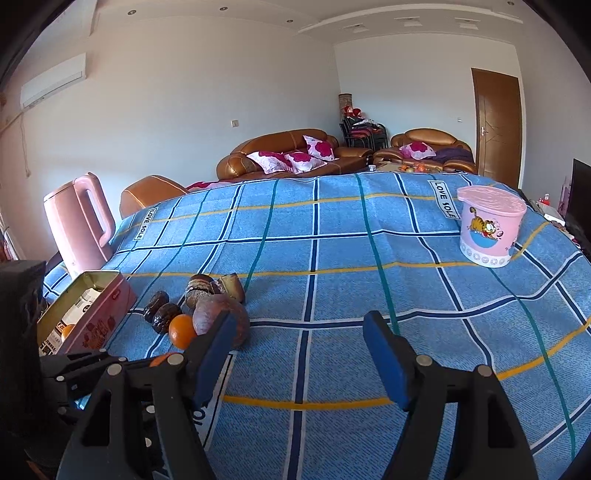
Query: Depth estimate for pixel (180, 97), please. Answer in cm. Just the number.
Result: 181.6
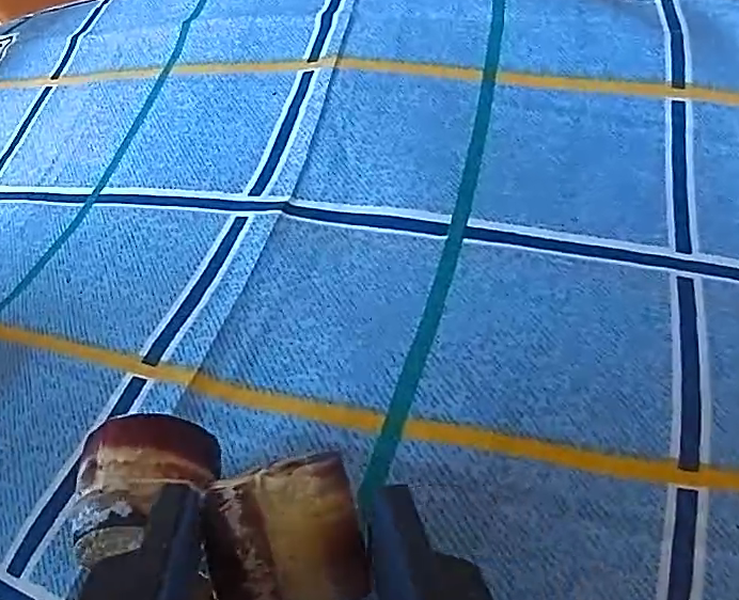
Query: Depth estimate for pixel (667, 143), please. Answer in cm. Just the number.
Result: 22.4
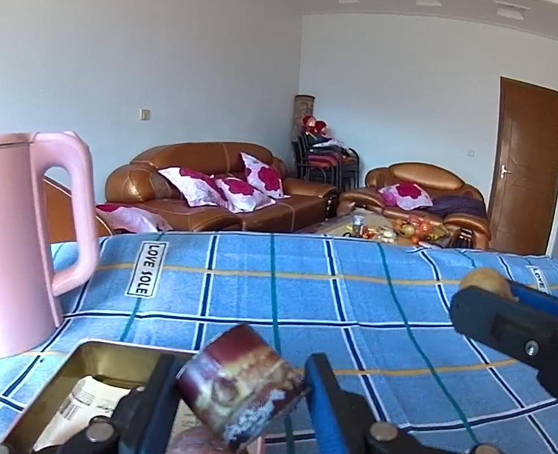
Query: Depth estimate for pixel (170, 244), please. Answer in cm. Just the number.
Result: 45.8
